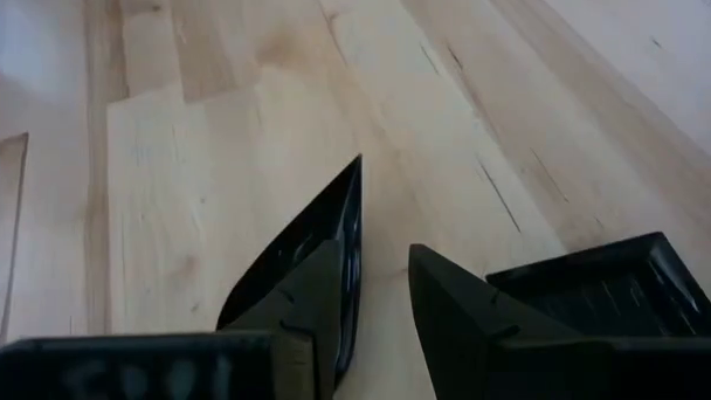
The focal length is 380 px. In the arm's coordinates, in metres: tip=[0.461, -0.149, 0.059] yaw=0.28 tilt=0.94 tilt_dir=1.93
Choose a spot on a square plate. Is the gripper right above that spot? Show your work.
Square plate: pixel (603, 284)
Where the gripper would land: (383, 304)
Offset right in the picture ≈ 0.077 m
Offset up in the picture ≈ 0.002 m
Picture right, in the arm's axes = (cos(yaw), sin(yaw)) = (cos(0.28), sin(0.28)) = (0.961, 0.276)
Picture up, in the arm's axes = (-sin(yaw), cos(yaw)) = (-0.276, 0.961)
Move = offset right × picture right + offset up × picture up = 0.077 × (0.961, 0.276) + 0.002 × (-0.276, 0.961) = (0.073, 0.023) m
New position = tip + move = (0.461, -0.149) + (0.073, 0.023) = (0.534, -0.126) m
Distance to move = √(0.073² + 0.023²) = 0.077 m
Lined up (within 0.02 m)? 0.077 ≥ 0.02, so no
